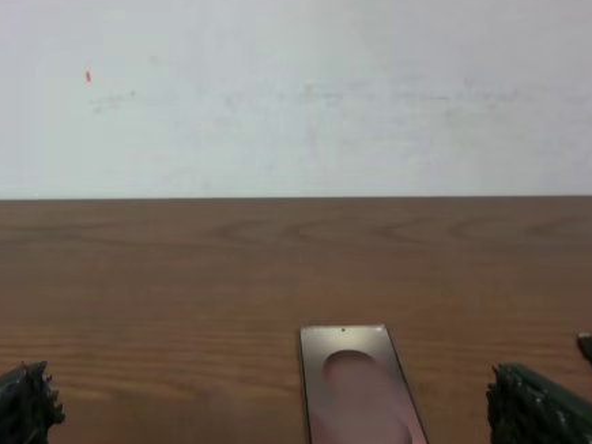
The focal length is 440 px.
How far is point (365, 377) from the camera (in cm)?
32.9
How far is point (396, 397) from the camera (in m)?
0.314
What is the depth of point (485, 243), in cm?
52.1
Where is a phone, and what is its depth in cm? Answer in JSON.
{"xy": [369, 441], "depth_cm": 28.3}
